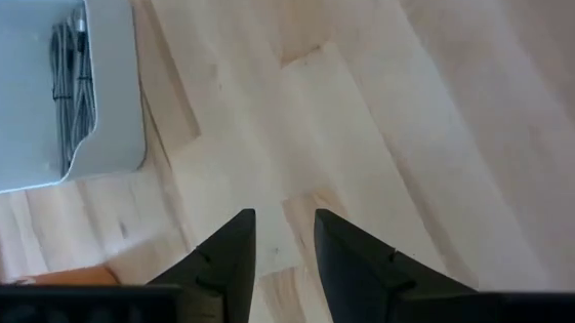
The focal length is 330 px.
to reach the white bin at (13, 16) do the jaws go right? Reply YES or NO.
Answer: NO
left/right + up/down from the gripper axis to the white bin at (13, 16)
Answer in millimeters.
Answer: It's 254mm left and 82mm up in the gripper's frame.
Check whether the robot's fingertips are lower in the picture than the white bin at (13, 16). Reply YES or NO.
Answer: YES.
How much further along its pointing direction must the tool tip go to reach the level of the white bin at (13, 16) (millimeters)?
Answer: Looks like 268mm.
